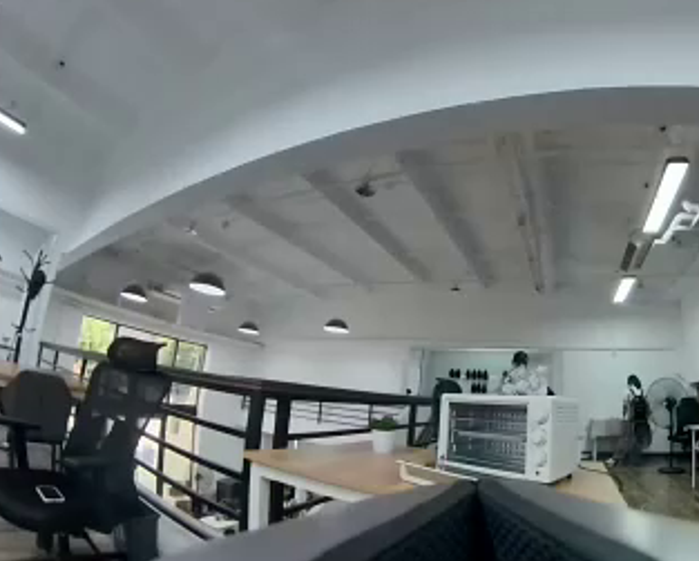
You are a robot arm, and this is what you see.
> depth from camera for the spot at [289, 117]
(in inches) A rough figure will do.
78in
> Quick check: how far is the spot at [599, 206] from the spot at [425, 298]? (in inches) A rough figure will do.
157in
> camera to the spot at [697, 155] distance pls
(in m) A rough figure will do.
1.75m
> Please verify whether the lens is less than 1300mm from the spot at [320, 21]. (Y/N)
N
